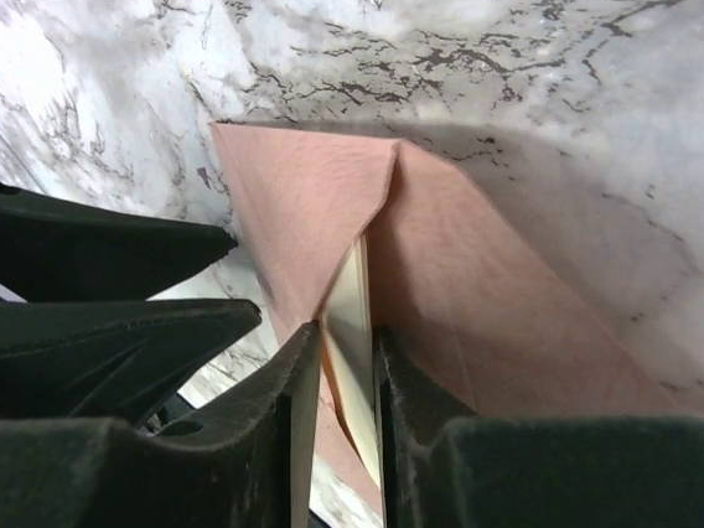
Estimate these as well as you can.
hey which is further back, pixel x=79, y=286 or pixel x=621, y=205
Pixel x=79, y=286.
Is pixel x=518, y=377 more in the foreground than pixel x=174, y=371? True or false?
True.
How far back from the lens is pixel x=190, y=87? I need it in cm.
17.8 cm.
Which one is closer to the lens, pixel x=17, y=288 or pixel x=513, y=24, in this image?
Pixel x=513, y=24.
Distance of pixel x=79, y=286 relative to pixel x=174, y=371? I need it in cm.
5.7 cm.
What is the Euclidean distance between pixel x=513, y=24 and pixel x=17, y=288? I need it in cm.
18.7 cm.
